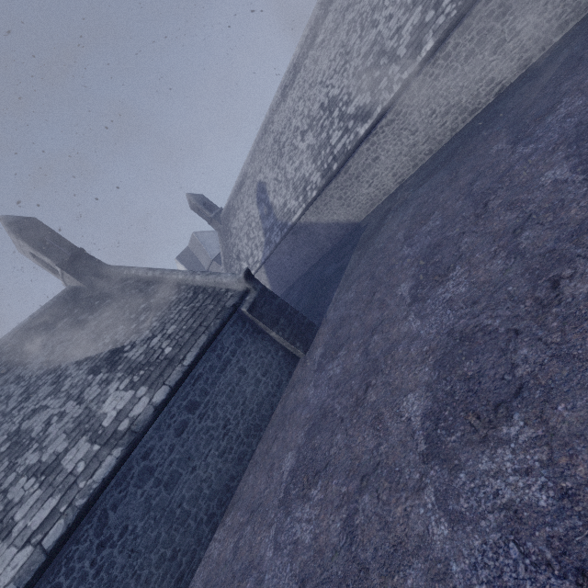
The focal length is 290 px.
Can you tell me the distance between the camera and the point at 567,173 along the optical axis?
4.85m

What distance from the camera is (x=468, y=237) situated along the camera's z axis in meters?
6.11

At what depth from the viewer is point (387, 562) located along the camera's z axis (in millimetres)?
3217

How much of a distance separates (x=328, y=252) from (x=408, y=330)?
1349 centimetres

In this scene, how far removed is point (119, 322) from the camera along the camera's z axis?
10.3 metres

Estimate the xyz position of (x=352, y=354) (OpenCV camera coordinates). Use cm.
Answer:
(140, 144, 705)

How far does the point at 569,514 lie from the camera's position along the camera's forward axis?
7.54ft

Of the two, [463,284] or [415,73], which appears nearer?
[463,284]

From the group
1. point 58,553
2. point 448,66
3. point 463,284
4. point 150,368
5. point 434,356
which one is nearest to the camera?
point 434,356

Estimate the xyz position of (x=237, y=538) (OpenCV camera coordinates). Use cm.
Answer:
(-116, 502, 602)

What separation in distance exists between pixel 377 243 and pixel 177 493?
983 cm

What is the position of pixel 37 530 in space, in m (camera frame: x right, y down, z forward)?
(-5.16, 4.75, 5.91)

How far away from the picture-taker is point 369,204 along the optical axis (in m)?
15.7

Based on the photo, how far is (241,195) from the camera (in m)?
25.8

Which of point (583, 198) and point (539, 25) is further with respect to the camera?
point (539, 25)

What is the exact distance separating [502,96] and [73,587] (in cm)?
1750

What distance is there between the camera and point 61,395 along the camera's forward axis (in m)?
8.44

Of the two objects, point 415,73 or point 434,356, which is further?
point 415,73

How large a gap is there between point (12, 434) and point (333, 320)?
947 centimetres

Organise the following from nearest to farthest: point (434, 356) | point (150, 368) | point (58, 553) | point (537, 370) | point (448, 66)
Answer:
1. point (537, 370)
2. point (434, 356)
3. point (58, 553)
4. point (150, 368)
5. point (448, 66)

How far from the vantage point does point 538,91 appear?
787 centimetres

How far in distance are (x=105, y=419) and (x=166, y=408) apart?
5.01ft

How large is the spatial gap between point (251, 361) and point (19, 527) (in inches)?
234
